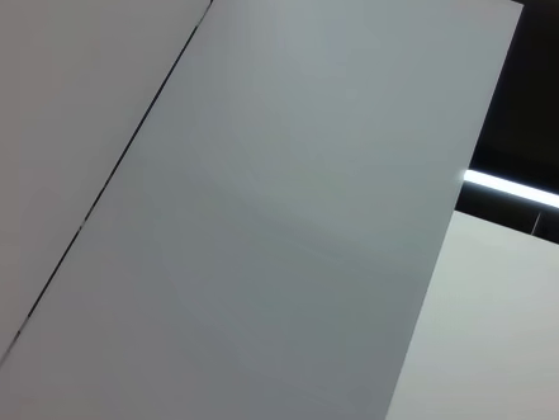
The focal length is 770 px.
Tell me the distance between the camera and the surface at [517, 308]. Roughly is fine.

Around 8 ft.

Which is further into the scene, the surface at [501, 265] or the surface at [189, 122]?

The surface at [501, 265] is farther.

Does the surface at [231, 395] fall at a range of less than 7 ft from the camera?

yes

In this picture, how far from the camera is the surface at [553, 373]? Roughly is fine.

It's roughly 8 ft from the lens.

